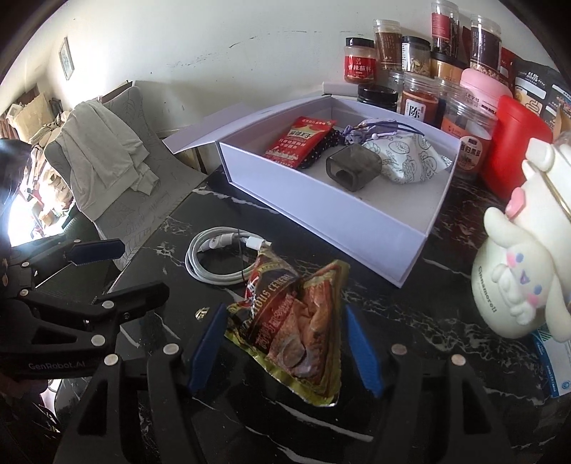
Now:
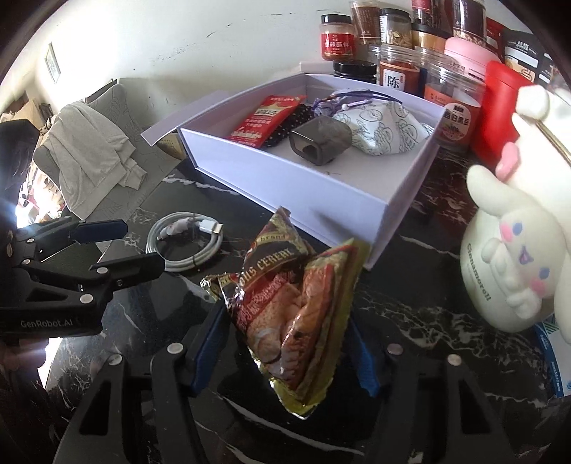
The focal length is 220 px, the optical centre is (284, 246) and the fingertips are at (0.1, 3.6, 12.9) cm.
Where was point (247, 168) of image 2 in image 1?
[287, 188]
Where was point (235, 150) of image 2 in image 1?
[274, 169]
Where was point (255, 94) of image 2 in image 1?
[288, 114]
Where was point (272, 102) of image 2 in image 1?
[304, 124]
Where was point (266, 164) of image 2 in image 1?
[305, 186]
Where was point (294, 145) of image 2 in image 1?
[330, 170]
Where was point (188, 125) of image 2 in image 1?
[226, 140]
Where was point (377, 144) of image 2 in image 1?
[405, 175]
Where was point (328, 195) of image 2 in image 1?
[369, 221]
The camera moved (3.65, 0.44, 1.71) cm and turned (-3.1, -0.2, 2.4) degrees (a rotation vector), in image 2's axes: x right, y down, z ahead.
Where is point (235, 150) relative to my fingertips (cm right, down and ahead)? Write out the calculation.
In image 1: (274, 169)
Lens distortion: too large to triangulate
Estimated depth ≈ 15.4 cm
Right of the camera ≈ -3.8 cm
Down from the camera ≈ -7.4 cm
From the fingertips = (right, down, depth) − fingertips = (-3.8, -7.4, 15.4) − (0.1, 3.6, 12.9) = (-3.9, -11.0, 2.5) cm
Would the fingertips close on that exact spot? no
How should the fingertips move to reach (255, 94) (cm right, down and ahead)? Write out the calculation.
In image 1: (288, 114)
Lens distortion: too large to triangulate
Estimated depth ≈ 24.1 cm
Right of the camera ≈ -3.8 cm
Down from the camera ≈ -20.4 cm
From the fingertips = (right, down, depth) − fingertips = (-3.8, -20.4, 24.1) − (0.1, 3.6, 12.9) = (-3.9, -24.0, 11.2) cm
Would the fingertips close on that exact spot? no
